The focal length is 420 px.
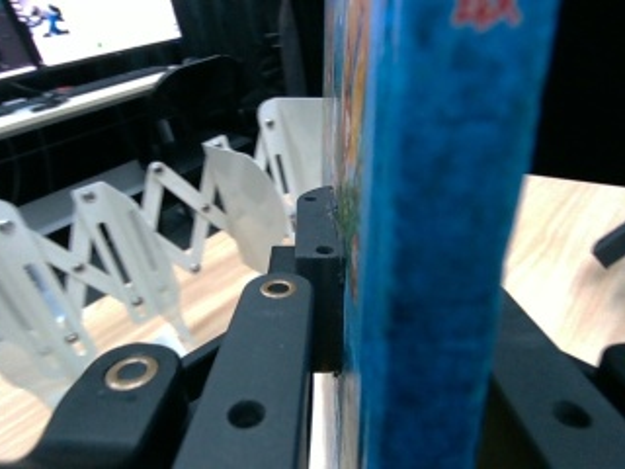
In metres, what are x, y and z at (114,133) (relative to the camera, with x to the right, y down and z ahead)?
(-0.890, -0.453, 1.910)

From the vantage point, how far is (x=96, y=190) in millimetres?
332

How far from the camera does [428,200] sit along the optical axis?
4.3 centimetres

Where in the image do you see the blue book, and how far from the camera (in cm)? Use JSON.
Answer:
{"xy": [436, 196], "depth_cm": 4.3}

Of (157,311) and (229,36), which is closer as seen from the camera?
(157,311)

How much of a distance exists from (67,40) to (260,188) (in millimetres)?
1711

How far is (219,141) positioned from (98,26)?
1.670 metres

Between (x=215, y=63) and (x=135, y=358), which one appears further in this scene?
(x=215, y=63)

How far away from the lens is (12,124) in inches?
51.79

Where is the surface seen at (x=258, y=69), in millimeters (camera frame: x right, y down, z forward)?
(-256, -791, 2027)

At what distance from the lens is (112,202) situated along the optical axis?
33.8cm

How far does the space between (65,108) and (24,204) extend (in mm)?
602

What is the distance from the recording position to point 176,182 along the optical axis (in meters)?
0.377

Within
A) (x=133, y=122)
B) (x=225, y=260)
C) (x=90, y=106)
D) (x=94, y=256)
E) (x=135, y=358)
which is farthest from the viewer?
(x=133, y=122)

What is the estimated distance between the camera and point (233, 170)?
14.39 inches

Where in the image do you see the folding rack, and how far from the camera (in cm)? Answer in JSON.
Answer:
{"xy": [104, 255], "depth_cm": 35.3}

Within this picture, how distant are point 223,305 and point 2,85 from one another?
1.667 metres

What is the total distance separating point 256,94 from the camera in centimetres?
196.2

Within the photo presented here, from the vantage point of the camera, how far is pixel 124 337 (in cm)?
41.4
